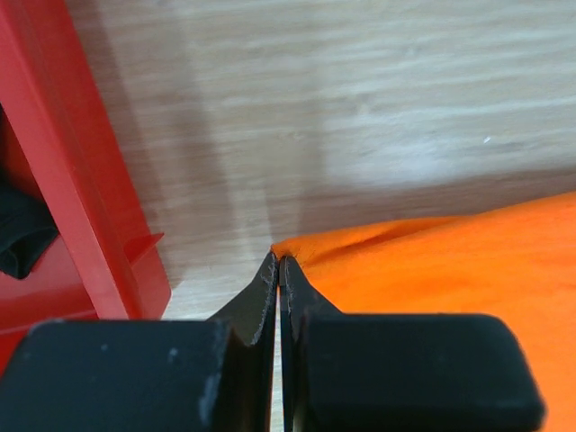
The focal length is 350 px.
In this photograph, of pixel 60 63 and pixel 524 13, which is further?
pixel 524 13

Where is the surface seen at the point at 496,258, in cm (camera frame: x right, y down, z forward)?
(12.4, 2.4, 21.0)

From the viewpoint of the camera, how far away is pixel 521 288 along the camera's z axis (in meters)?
0.220

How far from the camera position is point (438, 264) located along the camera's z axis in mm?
207

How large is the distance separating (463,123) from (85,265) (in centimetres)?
19.1

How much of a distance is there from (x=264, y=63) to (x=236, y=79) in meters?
0.016

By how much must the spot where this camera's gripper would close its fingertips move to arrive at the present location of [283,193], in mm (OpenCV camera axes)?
(1, -32, 50)

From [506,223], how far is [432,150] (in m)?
0.059

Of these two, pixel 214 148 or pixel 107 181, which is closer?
pixel 107 181

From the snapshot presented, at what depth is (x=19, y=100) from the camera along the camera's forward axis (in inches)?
4.32

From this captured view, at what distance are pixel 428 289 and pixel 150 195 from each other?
17.3 centimetres

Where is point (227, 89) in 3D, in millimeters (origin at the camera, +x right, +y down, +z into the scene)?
(-32, -67, 183)

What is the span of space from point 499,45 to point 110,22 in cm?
19.7

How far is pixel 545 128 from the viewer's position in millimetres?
190

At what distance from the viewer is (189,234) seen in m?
0.207

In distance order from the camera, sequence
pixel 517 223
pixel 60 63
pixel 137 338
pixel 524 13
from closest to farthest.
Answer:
pixel 137 338 < pixel 60 63 < pixel 524 13 < pixel 517 223

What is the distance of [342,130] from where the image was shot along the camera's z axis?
0.622 feet

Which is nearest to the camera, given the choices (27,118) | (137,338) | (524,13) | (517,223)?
(137,338)

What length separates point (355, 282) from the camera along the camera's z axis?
207 millimetres

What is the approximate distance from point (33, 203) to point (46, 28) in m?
0.087

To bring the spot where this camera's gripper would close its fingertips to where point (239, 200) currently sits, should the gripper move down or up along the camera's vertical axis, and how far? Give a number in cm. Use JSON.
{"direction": "up", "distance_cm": 2.8}

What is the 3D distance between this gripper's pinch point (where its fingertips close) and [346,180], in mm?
72

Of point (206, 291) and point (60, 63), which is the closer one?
point (60, 63)

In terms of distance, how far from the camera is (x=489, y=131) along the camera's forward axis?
0.191 metres

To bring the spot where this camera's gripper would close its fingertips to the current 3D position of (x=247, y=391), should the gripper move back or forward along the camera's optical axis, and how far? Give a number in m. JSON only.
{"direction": "back", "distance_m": 0.096}

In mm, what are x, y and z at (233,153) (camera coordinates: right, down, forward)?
(-30, -35, 193)

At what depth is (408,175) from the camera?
0.647 feet
